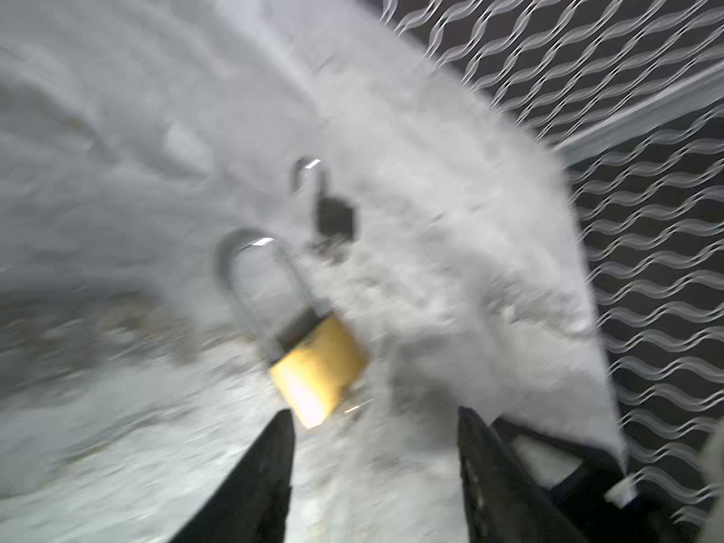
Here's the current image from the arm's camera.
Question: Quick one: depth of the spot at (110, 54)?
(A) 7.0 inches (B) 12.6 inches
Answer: (A) 7.0 inches

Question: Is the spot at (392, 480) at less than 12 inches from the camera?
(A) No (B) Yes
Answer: (B) Yes

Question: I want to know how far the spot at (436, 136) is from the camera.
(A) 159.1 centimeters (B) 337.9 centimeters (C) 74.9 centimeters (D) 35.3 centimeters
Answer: (D) 35.3 centimeters

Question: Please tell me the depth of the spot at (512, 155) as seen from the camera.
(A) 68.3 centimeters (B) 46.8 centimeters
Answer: (B) 46.8 centimeters

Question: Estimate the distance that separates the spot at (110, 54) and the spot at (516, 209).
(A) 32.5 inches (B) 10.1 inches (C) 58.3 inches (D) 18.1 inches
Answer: (D) 18.1 inches

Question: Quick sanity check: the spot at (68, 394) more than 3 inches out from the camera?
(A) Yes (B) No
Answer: (A) Yes

